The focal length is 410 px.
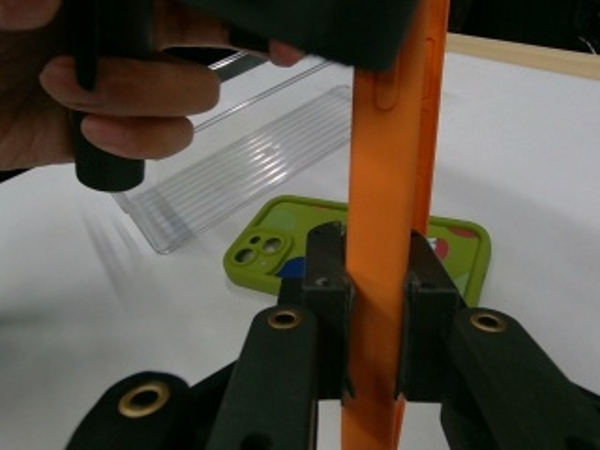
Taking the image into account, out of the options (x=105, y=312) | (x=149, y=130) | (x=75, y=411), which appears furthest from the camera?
(x=105, y=312)

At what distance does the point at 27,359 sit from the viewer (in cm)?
25.7

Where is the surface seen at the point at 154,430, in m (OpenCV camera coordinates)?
(-0.018, 0.025, 0.051)

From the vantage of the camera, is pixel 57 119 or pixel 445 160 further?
pixel 445 160

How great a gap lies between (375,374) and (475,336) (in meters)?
0.024

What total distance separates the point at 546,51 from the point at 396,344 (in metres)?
0.489

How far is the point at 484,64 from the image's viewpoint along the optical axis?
15.80 inches

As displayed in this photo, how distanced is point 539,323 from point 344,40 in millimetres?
190

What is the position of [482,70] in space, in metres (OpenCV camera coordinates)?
(0.182, -0.154, 0.393)

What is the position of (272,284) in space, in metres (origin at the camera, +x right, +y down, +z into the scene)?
(-0.015, 0.034, 0.236)

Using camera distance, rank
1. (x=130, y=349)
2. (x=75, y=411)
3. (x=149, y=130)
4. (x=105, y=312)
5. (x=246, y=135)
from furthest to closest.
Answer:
(x=246, y=135)
(x=105, y=312)
(x=130, y=349)
(x=75, y=411)
(x=149, y=130)

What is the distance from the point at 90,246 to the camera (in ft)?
1.074

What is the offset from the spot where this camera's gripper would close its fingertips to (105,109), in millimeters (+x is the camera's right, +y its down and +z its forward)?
(-76, -43, 20)

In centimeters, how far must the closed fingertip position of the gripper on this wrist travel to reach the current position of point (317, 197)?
19.3

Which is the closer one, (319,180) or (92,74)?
(92,74)

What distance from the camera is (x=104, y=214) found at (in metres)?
0.357

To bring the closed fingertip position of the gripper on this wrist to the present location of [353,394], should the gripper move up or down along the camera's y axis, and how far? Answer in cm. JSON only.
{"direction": "down", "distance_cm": 2.8}

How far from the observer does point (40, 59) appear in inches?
5.82

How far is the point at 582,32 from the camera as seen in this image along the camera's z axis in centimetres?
119.2

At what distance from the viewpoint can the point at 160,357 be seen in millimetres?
232

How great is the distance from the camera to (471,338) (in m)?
0.063

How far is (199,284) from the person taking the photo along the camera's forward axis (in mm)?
267

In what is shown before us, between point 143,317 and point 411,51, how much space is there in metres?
0.242

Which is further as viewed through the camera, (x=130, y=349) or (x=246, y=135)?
(x=246, y=135)

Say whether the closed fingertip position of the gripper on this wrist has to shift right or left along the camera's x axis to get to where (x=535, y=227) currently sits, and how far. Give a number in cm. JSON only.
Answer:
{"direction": "right", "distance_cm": 12.4}

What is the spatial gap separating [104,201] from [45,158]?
225 millimetres

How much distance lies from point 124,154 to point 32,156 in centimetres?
4.1
